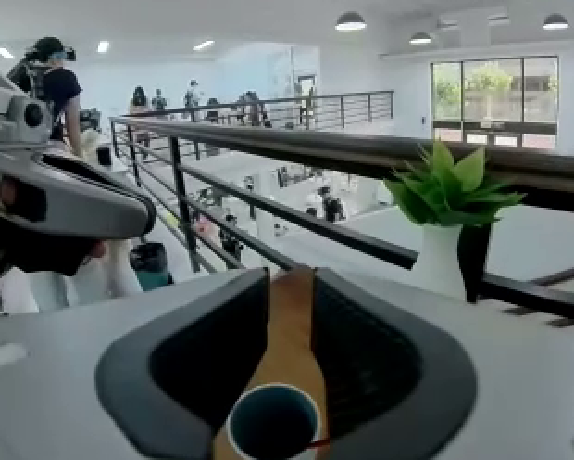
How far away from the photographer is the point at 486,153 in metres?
0.352

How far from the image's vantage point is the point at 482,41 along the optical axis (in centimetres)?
441.7

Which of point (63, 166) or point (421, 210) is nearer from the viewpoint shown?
point (63, 166)

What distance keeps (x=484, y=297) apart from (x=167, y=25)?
573.4 centimetres

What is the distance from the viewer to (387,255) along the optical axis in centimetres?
63.1

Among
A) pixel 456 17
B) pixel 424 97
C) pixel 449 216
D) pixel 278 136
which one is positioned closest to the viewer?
pixel 449 216

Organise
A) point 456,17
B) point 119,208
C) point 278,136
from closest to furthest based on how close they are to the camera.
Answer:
point 119,208, point 278,136, point 456,17

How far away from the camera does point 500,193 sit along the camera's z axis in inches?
13.25

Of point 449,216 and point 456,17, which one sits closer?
point 449,216

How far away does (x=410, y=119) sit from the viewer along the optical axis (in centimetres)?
671.2

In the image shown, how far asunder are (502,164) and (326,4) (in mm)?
6703

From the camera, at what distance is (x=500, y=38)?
4.475m

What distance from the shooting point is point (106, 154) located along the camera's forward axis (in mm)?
1779

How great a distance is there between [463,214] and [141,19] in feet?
18.659

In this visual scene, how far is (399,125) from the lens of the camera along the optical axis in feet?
22.561

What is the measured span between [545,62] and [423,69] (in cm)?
315.1

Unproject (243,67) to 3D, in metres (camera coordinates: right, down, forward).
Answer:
(-1.031, -3.600, 5.550)

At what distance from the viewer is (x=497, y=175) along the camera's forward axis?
0.347 metres

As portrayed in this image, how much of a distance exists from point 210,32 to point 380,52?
451.1cm

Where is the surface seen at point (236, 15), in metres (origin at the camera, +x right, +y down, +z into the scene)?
(-1.054, -4.077, 4.323)

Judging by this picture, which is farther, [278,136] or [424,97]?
[424,97]

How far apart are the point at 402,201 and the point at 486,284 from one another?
0.262 m

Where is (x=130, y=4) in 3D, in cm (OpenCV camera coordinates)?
(-285.5, -368.8, 343.2)
